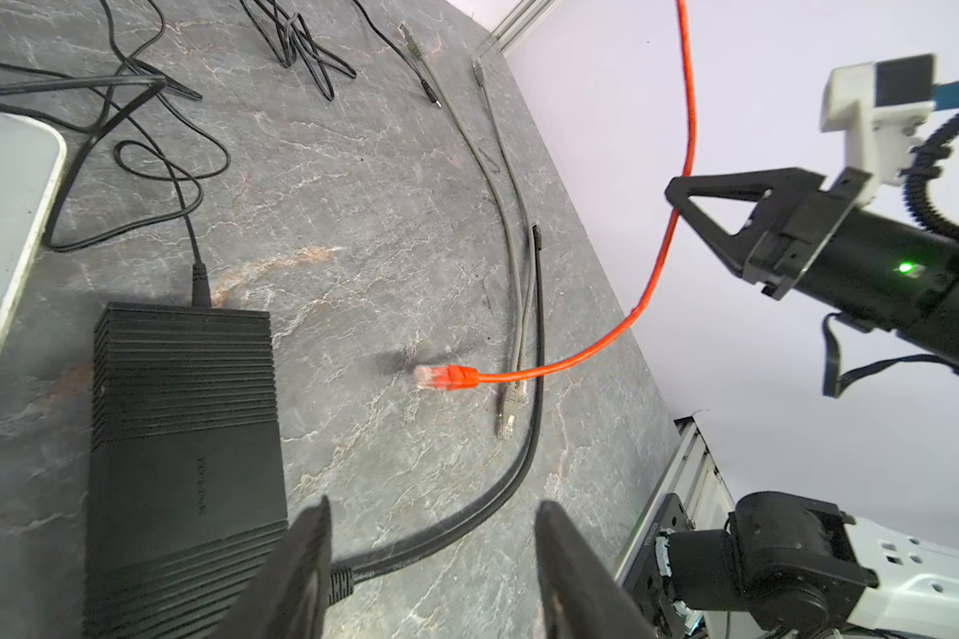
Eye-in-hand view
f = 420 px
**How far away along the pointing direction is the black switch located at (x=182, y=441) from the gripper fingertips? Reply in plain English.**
Projected onto the approach axis, the distance from the fingertips to the black switch located at (x=182, y=441) comes to 6.1 centimetres.

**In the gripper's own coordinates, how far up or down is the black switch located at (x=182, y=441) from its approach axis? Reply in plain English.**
The TCP, moving up or down in gripper coordinates to center on the black switch located at (x=182, y=441), needs to go 3.4 centimetres down.

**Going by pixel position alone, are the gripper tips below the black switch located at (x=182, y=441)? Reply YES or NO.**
YES.

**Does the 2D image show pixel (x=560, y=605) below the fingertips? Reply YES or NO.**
YES.

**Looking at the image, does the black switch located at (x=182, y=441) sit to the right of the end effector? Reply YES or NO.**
NO

